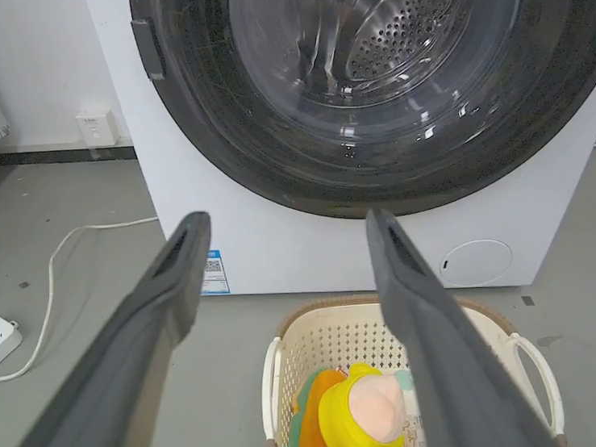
Depth estimate for the spot at (135, 133), please. [cm] Answer: 50.5
Report the depth value at the spot at (576, 340). [cm] Answer: 63.8
depth of the spot at (210, 426) relative to the spot at (479, 171), how much more
[cm] Answer: 10.3
